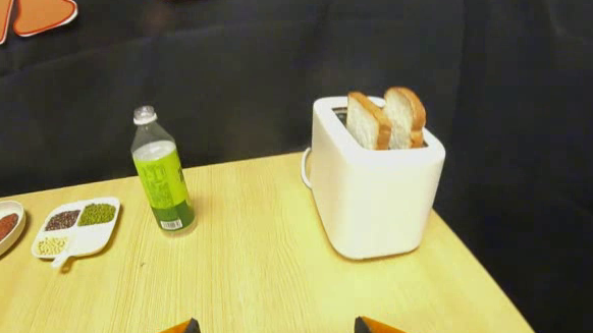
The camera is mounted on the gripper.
(1) Estimate how far the divided dish @ (76, 227) lies from the green bottle @ (161, 175) in the physical scene. Roughly is fine.
Solution: 225 mm.
(2) What's the depth to pixel (394, 238)? Roughly is fine.
Solution: 382 mm.
(3) Determine whether the divided dish @ (76, 227) is positioned at a distance of less than 1000 mm from the camera. Answer yes or no.
Solution: Yes.
(4) i need the depth for the white toaster @ (373, 190)
Roughly is fine.
Solution: 343 mm.
(5) What's the camera's distance to pixel (541, 301)? Roughly is fine.
Solution: 524 mm.
(6) Determine whether the green bottle @ (161, 175) or pixel (163, 32) is closer to the camera.
Solution: The green bottle @ (161, 175).
(7) In this picture, how far from the camera is pixel (63, 252)? Roughly is fine.
Solution: 401 mm.
(8) Tell me the distance between the white toaster @ (373, 190) and pixel (54, 226). Roughly is fine.
Solution: 540 mm.
